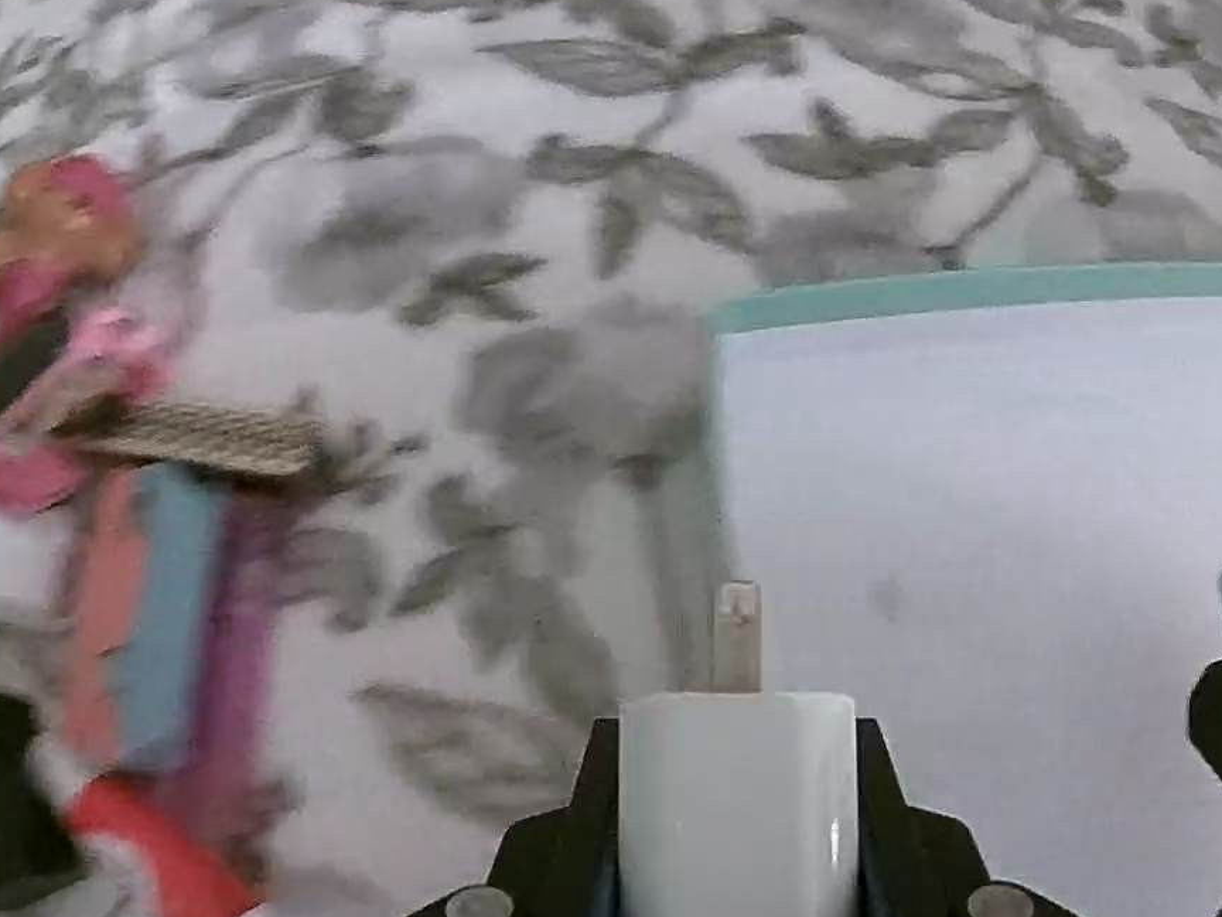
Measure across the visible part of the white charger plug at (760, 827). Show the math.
Actual size ~ 2.6 cm
Opposite edges: (618, 827), (857, 827)
Apparent size = 857 - 618 = 239 px
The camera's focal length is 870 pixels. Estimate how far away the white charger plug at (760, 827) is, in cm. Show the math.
Depth = focal length * actual size / apparent size = 870 * 2.6 / 239 = 9.5 cm
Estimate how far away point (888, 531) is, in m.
0.198
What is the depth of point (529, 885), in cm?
8.5
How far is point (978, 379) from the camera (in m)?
0.209
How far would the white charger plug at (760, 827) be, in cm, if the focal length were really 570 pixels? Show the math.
Depth = focal length * actual size / apparent size = 570 * 2.6 / 239 = 6.2 cm
